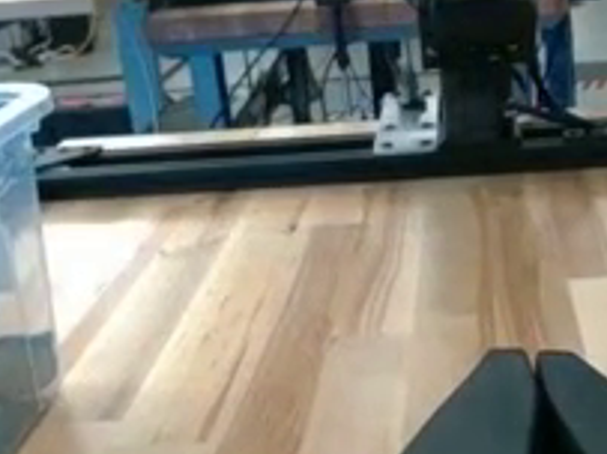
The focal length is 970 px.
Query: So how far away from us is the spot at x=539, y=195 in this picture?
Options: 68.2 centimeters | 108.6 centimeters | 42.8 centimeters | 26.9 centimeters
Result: 68.2 centimeters
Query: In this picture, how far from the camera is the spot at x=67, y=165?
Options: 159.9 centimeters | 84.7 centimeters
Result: 84.7 centimeters
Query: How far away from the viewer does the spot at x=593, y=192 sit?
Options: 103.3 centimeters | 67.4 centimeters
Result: 67.4 centimeters
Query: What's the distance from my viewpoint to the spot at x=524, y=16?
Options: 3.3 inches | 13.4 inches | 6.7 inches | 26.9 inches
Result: 26.9 inches
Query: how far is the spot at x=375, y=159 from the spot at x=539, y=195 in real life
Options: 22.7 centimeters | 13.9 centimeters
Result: 13.9 centimeters
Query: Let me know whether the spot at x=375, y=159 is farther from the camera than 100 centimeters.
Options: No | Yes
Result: No
